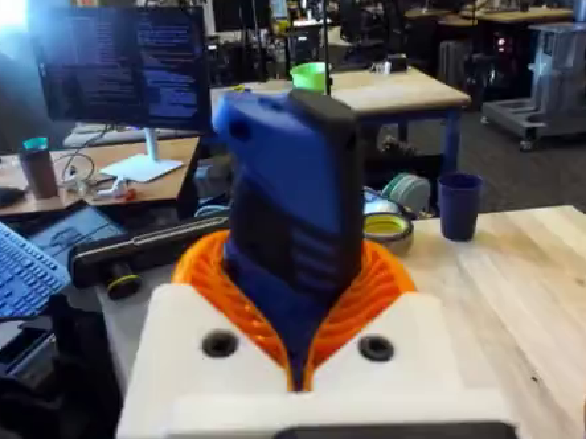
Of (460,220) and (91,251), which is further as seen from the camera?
(460,220)

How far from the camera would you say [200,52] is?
1151 millimetres

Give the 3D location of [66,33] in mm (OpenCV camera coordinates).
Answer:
(-583, -480, 1224)

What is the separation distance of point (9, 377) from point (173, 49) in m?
1.007

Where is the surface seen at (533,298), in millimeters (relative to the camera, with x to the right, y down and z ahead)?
(330, 108, 673)

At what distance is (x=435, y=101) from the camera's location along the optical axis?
181.7 cm

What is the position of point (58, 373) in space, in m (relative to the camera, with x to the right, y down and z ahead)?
(-0.150, 0.099, 0.309)

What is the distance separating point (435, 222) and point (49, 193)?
3.421ft

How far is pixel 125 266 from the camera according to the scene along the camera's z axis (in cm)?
25.0

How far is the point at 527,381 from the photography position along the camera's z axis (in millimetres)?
546

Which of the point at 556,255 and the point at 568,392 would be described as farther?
the point at 556,255

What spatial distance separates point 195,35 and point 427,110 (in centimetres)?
100.1

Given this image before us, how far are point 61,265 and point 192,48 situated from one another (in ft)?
2.038

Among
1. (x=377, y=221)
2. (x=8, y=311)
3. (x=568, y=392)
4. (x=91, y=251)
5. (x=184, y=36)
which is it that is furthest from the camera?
(x=184, y=36)

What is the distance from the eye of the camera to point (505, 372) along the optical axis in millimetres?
560

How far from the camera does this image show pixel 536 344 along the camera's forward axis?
594 millimetres

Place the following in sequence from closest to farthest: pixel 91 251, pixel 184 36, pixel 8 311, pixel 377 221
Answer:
1. pixel 91 251
2. pixel 8 311
3. pixel 377 221
4. pixel 184 36

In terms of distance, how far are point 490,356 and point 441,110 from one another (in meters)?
1.404

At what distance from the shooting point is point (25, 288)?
0.761 m

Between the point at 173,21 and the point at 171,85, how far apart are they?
0.497 feet

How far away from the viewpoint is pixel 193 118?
1229mm

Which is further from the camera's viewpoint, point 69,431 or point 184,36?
point 184,36

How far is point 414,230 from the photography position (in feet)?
2.824
